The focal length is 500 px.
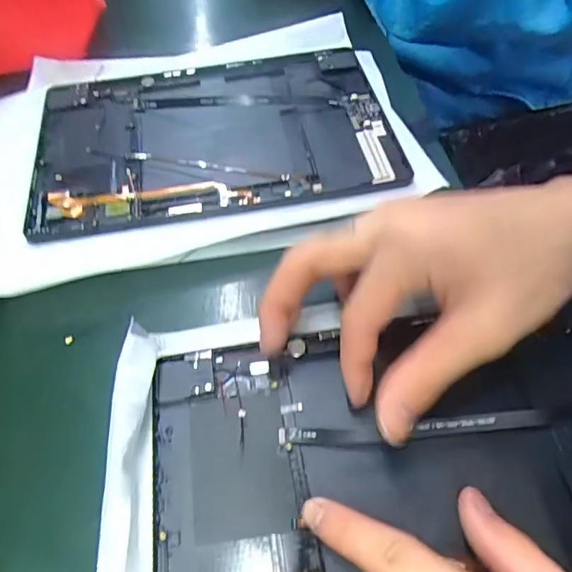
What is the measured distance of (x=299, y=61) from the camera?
0.384 meters

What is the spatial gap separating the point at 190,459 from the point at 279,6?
537 mm

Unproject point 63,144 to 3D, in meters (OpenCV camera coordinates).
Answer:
(-0.153, -0.097, 0.343)

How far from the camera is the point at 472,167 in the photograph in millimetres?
654

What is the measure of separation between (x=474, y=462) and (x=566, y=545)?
0.150ft

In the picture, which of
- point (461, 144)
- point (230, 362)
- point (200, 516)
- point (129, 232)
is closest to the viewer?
point (200, 516)

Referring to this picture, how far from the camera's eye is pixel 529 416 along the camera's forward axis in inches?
9.16

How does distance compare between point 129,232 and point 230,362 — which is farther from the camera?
point 129,232

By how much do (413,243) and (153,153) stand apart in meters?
0.209

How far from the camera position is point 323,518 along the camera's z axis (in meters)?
0.205

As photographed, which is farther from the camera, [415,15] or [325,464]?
[415,15]

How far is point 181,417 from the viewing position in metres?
0.244

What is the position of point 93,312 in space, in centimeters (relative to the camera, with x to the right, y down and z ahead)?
(-10.8, 1.5, 28.0)

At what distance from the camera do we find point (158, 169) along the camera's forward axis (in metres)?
0.325

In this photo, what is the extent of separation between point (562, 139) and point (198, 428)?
625 mm

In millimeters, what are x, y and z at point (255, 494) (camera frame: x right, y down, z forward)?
(-13, 94, 224)

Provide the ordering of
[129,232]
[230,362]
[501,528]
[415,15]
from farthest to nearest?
[415,15]
[129,232]
[230,362]
[501,528]

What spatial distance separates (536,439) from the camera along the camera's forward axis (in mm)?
232

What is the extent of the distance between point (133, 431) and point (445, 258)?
0.153m

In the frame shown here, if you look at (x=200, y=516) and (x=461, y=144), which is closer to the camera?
(x=200, y=516)

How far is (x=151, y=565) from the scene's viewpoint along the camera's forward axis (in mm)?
205

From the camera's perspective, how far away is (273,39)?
0.400 meters

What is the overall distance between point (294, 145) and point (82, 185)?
0.457 ft
